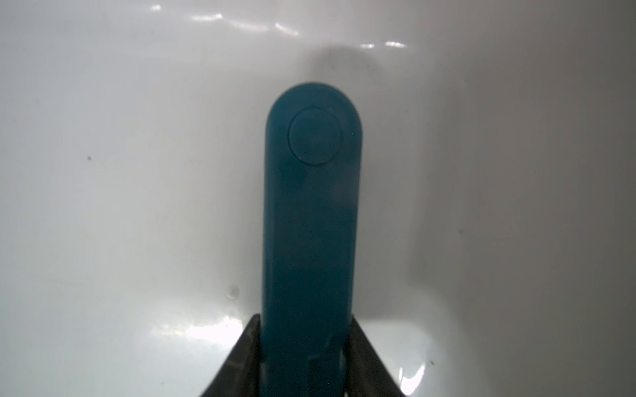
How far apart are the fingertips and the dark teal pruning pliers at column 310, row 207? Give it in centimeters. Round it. 6 cm
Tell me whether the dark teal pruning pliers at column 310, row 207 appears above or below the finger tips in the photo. above
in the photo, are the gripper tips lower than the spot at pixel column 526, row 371 no
